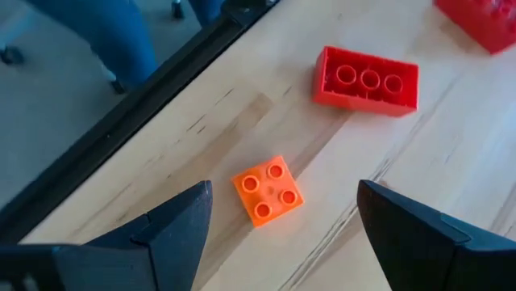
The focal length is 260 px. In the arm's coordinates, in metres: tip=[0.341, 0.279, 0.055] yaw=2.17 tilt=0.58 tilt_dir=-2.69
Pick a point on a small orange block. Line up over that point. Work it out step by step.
Small orange block: at (269, 193)
Spot straight below the gripper: (275, 193)
Gap right in the picture ≈ -0.003 m
Gap up in the picture ≈ -0.001 m
Picture right, in the arm's axes = (cos(yaw), sin(yaw)) = (cos(2.17), sin(2.17)) = (-0.564, 0.826)
Picture up, in the arm's axes = (-sin(yaw), cos(yaw)) = (-0.826, -0.564)
Move = gap right * picture right + gap up * picture up = -0.003 * (-0.564, 0.826) + (-0.001) * (-0.826, -0.564) = (0.003, -0.002) m
Target = tip + move = (0.341, 0.279) + (0.003, -0.002) = (0.344, 0.277) m
Length of the move = sqrt(0.003^2 + (-0.002)^2) = 0.004 m
Lined up to begin with (within 0.02 m)? 0.004 < 0.02, so yes
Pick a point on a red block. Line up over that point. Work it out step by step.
Red block: at (364, 82)
Spot straight below the gripper: (275, 193)
Gap right in the picture ≈ 0.060 m
Gap up in the picture ≈ 0.072 m
Picture right, in the arm's axes = (cos(yaw), sin(yaw)) = (cos(2.17), sin(2.17)) = (-0.564, 0.826)
Picture up, in the arm's axes = (-sin(yaw), cos(yaw)) = (-0.826, -0.564)
Move = gap right * picture right + gap up * picture up = 0.060 * (-0.564, 0.826) + 0.072 * (-0.826, -0.564) = (-0.093, 0.009) m
Target = tip + move = (0.341, 0.279) + (-0.093, 0.009) = (0.248, 0.288) m
Length of the move = sqrt((-0.093)^2 + 0.009^2) = 0.093 m
Lined up to begin with (within 0.02 m)? 0.093 >= 0.02, so no
